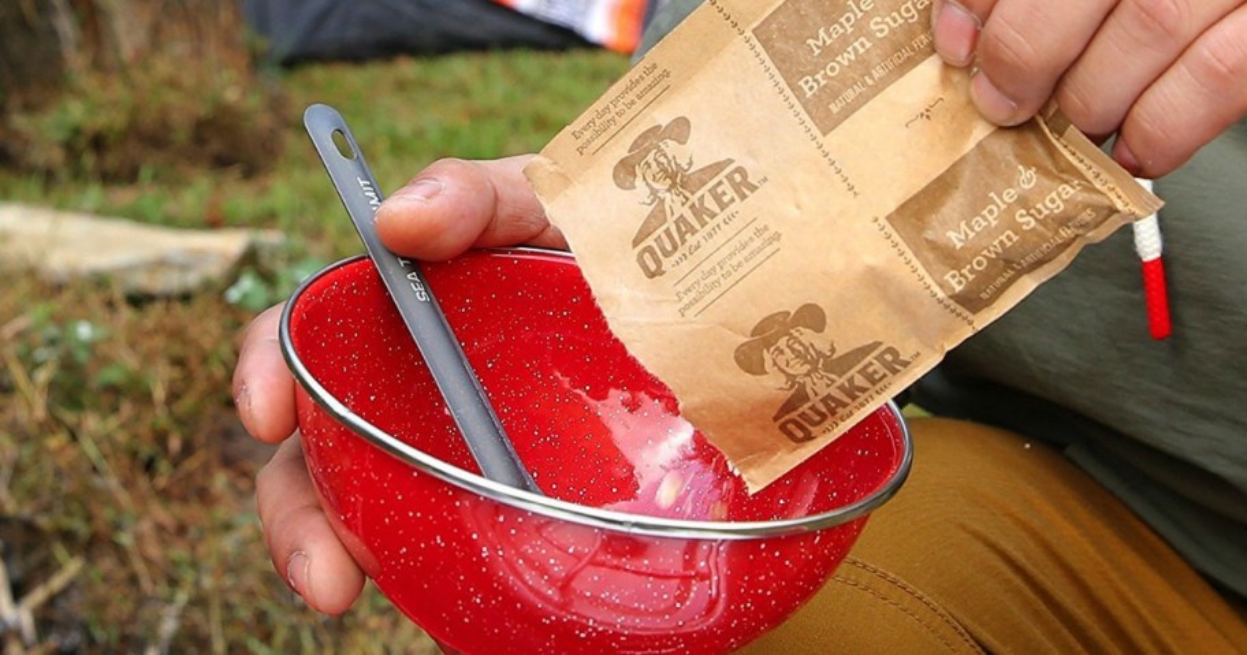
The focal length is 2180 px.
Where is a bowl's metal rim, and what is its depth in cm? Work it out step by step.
Pixel: (574, 509)
Opposite edges: (296, 378), (864, 514)
Size in the image = √((864 − 296)² + (514 − 378)²) = 584 px
Real size ≈ 12.7 cm
Depth = focal length × real size ÷ size in the image = 2180 × 12.7 ÷ 584 = 47.4 cm
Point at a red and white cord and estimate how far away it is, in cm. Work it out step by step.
Pixel: (1153, 272)
Opposite edges: (1142, 179), (1160, 339)
Size in the image = √((1160 − 1142)² + (339 − 179)²) = 161 px
Real size ≈ 4.4 cm
Depth = focal length × real size ÷ size in the image = 2180 × 4.4 ÷ 161 = 59.6 cm
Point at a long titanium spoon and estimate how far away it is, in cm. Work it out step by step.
Pixel: (416, 304)
Opposite edges: (312, 107), (525, 490)
Size in the image = √((525 − 312)² + (490 − 107)²) = 438 px
Real size ≈ 11.4 cm
Depth = focal length × real size ÷ size in the image = 2180 × 11.4 ÷ 438 = 56.7 cm
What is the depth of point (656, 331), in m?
0.505
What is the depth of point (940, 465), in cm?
65.4
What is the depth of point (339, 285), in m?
0.579
